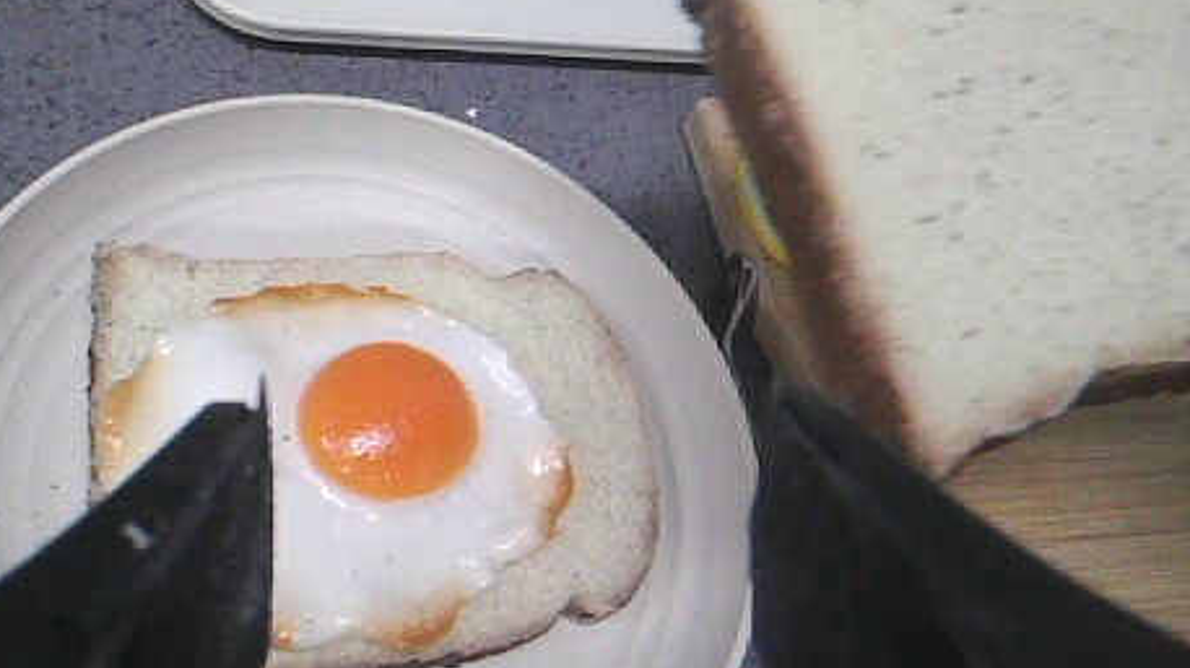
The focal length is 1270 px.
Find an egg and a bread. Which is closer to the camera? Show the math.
Egg: at (417, 458), depth ≈ 29.1 cm
Bread: at (1045, 170), depth ≈ 23.4 cm
Comparison: 23.4 < 29.1
Answer: bread
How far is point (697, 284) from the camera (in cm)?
38.3
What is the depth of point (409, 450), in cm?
29.1
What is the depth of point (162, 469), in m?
0.099
